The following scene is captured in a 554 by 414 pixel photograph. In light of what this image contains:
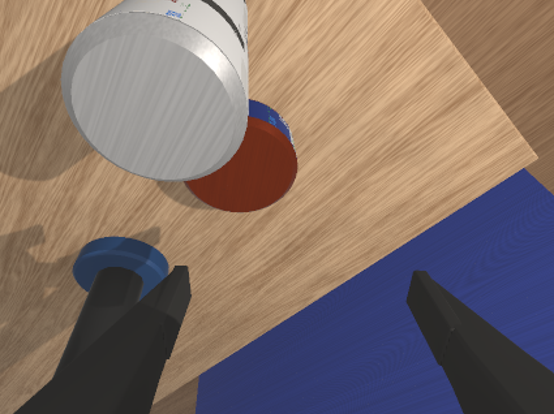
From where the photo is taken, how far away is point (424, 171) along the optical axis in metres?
0.286

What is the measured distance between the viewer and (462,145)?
10.63 inches

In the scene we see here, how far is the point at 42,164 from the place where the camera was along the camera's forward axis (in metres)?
0.255

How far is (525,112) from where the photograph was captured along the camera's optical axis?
3.245ft

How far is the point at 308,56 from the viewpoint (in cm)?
21.4

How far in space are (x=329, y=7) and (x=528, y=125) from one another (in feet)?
3.699

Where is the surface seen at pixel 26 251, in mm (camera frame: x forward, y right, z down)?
(321, -249, 45)

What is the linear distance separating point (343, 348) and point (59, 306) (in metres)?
0.555

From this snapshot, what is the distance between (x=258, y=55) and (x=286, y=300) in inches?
11.70

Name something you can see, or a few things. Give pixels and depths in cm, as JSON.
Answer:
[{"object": "can", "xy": [253, 165], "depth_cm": 22.7}]

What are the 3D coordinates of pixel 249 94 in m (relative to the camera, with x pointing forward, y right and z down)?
(0.228, -0.019, -0.080)

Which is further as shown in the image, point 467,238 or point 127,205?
point 467,238

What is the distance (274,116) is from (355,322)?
0.616 meters

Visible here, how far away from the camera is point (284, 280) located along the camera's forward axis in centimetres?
38.4

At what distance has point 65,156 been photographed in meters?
0.252

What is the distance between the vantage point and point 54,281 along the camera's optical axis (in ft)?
1.169
